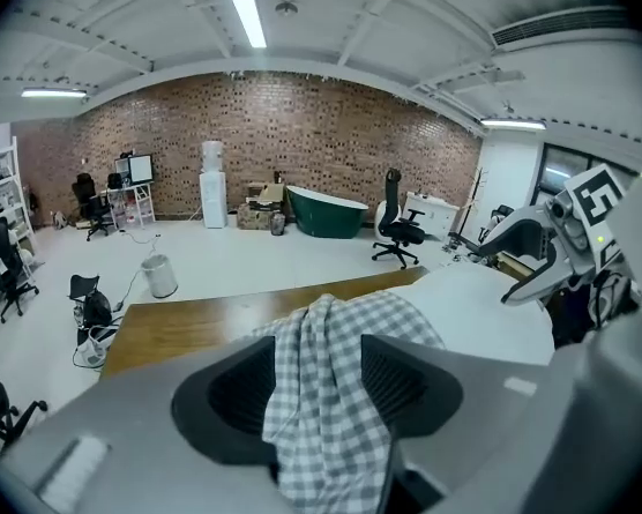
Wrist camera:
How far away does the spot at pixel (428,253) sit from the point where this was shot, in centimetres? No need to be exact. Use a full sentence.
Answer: The distance from the camera to the spot at pixel (428,253) is 268 cm.
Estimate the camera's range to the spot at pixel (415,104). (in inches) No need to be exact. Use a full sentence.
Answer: From the lens, the spot at pixel (415,104) is about 92 in away.
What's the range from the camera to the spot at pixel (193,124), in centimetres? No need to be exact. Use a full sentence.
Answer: The camera is separated from the spot at pixel (193,124) by 193 cm.
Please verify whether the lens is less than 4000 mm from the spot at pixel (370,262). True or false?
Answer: True.
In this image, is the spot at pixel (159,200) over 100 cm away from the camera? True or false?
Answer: True.
